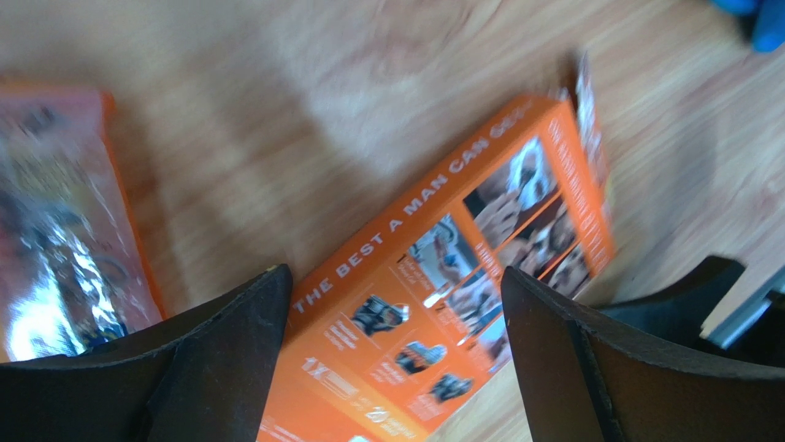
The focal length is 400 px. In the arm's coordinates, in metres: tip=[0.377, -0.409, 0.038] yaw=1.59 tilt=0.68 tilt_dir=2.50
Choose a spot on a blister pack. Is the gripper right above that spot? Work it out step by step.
Blister pack: at (54, 248)
Where the gripper would land: (396, 275)
Offset right in the image ≈ -0.094 m
Offset up in the image ≈ 0.031 m
Image right, in the arm's axes = (cos(yaw), sin(yaw)) = (cos(1.59), sin(1.59)) = (-0.019, 1.000)
Image up, in the arm's axes = (-sin(yaw), cos(yaw)) = (-1.000, -0.019)
Move = offset right × image right + offset up × image up = -0.094 × (-0.019, 1.000) + 0.031 × (-1.000, -0.019) = (-0.029, -0.095) m
New position = tip + move = (0.377, -0.409) + (-0.029, -0.095) = (0.348, -0.504) m
Length of the move = √((-0.029)² + (-0.095)²) = 0.099 m
Lined up (within 0.02 m)? 0.099 ≥ 0.02, so no
